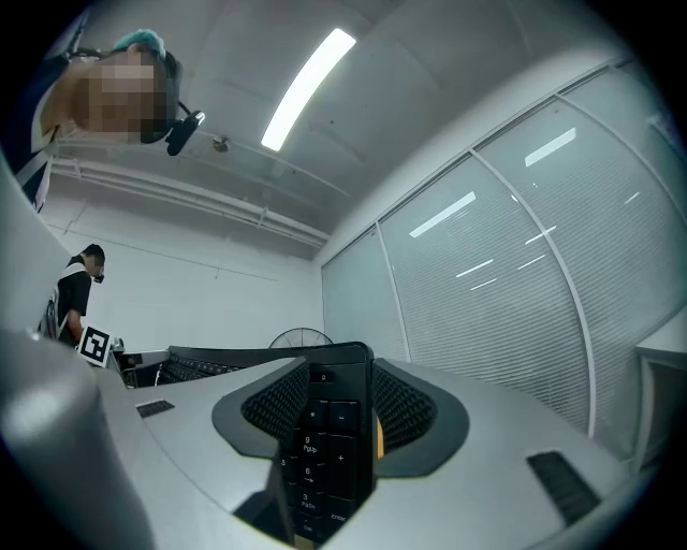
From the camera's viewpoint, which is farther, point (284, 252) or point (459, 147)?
point (284, 252)

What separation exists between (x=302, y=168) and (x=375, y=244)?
1615 millimetres

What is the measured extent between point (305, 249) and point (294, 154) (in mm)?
1445

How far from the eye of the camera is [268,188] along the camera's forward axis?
7.275 ft

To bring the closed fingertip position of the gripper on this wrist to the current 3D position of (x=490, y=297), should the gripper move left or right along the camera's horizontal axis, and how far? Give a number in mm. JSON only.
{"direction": "right", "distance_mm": 866}

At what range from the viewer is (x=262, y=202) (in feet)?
7.318

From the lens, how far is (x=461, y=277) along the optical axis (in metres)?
0.913

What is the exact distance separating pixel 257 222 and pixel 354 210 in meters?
1.238

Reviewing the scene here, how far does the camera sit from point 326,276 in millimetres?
2213

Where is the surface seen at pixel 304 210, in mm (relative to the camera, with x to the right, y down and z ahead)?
(-651, -1155, 2597)

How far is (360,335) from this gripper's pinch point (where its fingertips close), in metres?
1.488

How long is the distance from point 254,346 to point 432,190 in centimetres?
230.3

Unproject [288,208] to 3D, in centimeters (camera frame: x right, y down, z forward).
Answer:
(-90.9, -115.3, 251.3)

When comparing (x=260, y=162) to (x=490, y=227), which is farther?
(x=260, y=162)

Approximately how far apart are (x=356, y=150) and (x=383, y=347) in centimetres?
243.0

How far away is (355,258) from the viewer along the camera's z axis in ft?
5.925

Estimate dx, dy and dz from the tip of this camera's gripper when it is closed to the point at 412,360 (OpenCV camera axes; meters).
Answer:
(0.509, 0.538, 0.929)

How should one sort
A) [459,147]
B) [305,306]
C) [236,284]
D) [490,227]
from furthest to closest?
1. [305,306]
2. [236,284]
3. [459,147]
4. [490,227]

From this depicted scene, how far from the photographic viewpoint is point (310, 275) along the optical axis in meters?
2.448

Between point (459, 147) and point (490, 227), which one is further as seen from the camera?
point (459, 147)

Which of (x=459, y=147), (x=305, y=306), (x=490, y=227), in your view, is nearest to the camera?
(x=490, y=227)

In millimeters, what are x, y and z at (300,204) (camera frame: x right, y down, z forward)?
(-706, -1216, 2507)

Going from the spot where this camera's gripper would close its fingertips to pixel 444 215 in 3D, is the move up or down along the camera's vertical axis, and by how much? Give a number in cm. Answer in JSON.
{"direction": "up", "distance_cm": 52.9}

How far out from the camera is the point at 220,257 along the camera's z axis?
1.703 meters

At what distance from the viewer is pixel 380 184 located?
171.1cm

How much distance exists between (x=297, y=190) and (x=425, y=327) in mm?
2580

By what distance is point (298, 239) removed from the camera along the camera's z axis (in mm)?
2194
